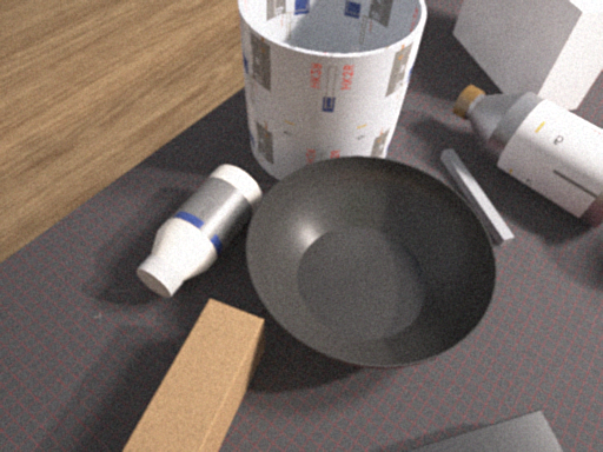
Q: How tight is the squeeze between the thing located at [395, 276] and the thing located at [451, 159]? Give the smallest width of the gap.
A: 5.1 centimetres
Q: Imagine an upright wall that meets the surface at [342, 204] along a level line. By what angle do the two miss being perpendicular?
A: 44°
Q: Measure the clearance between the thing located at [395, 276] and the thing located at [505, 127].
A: 8.5 centimetres
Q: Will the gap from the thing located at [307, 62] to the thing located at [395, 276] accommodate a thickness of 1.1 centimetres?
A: No
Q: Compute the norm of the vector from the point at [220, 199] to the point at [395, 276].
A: 14.5 centimetres
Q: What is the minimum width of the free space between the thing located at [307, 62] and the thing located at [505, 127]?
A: 5.8 centimetres
